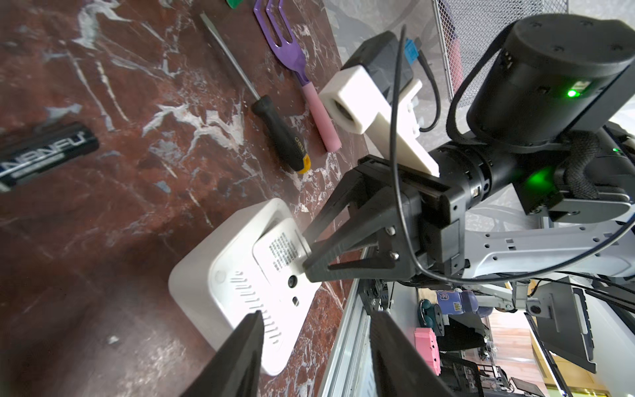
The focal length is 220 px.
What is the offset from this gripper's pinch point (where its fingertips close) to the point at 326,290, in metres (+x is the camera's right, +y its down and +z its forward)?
(0.012, 0.060, 0.185)

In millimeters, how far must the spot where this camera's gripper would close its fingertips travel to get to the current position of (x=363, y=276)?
77

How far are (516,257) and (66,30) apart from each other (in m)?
0.492

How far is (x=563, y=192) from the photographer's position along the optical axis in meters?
0.164

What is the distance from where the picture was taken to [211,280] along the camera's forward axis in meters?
0.113

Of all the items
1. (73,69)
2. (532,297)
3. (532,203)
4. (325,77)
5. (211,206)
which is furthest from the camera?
(532,297)

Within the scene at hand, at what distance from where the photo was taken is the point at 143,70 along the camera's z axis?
0.467 ft

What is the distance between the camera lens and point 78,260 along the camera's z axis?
0.333ft

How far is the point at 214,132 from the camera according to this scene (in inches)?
7.13

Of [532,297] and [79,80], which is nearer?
[79,80]

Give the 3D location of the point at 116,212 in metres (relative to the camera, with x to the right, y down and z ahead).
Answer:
(-0.105, 0.007, 0.117)

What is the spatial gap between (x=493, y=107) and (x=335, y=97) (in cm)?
10.8

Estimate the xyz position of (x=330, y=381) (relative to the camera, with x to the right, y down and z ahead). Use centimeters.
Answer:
(1.6, 19.4, 25.0)

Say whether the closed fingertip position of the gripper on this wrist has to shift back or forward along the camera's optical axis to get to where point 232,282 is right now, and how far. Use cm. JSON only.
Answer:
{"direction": "forward", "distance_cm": 2.7}

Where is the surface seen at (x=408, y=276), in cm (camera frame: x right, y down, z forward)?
(6.7, 5.4, 16.2)

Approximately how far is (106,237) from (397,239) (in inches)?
6.56

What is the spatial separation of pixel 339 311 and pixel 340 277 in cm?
16.2

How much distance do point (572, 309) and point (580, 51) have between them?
76.3 centimetres

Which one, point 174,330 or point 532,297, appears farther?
point 532,297

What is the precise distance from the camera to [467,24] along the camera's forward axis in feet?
1.573

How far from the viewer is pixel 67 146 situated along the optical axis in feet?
0.316

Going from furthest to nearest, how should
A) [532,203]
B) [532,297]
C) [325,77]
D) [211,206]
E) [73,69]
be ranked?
[532,297], [325,77], [532,203], [211,206], [73,69]

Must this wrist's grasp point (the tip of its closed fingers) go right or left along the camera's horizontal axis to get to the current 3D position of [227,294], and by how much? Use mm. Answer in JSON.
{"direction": "left", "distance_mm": 47}

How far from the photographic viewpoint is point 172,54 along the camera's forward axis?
0.163 metres

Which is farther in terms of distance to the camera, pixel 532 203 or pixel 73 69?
pixel 532 203

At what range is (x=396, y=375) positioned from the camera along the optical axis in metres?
0.066

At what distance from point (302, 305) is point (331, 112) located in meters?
0.129
